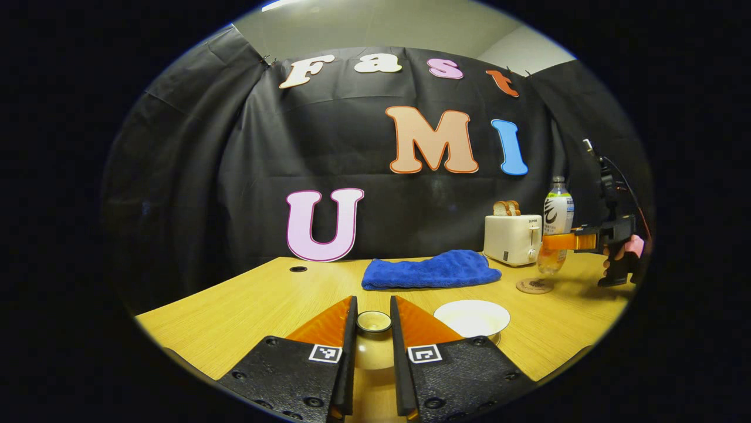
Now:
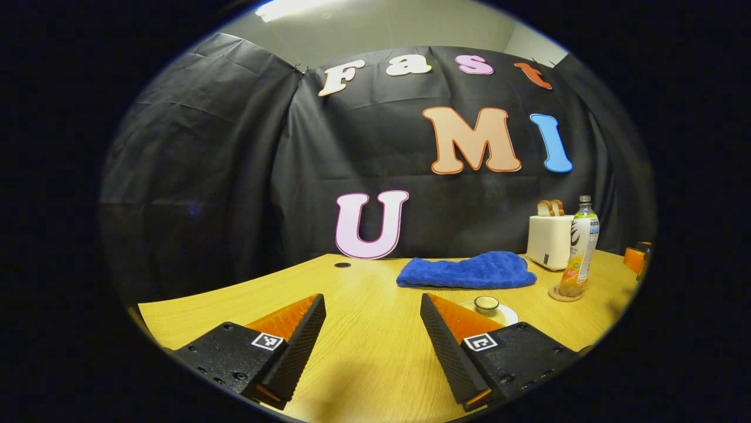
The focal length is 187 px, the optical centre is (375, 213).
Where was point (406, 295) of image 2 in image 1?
[375, 299]
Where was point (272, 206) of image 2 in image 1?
[219, 205]
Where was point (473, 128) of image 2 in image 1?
[434, 129]
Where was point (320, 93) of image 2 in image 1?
[281, 85]
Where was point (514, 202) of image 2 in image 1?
[469, 203]
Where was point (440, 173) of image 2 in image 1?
[398, 172]
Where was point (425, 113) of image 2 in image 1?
[387, 111]
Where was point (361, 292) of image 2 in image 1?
[326, 299]
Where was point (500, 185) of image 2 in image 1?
[457, 186]
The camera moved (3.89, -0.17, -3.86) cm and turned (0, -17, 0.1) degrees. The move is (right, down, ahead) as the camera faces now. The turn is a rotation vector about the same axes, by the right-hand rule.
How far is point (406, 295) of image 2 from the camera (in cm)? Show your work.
In image 1: (375, 299)
Lens distortion: too large to triangulate
Depth ≈ 39.7 cm
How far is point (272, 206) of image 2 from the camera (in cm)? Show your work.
In image 1: (219, 205)
Lens distortion: too large to triangulate
Depth ≈ 101.7 cm
